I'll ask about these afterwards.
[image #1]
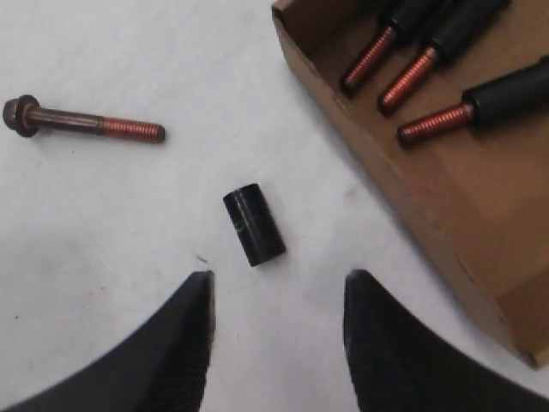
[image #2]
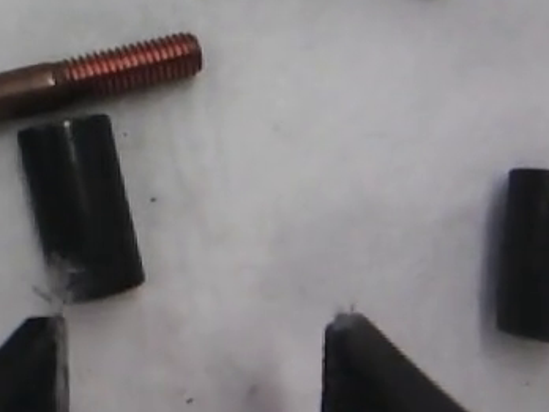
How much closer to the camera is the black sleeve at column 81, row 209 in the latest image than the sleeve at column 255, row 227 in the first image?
4.3 cm
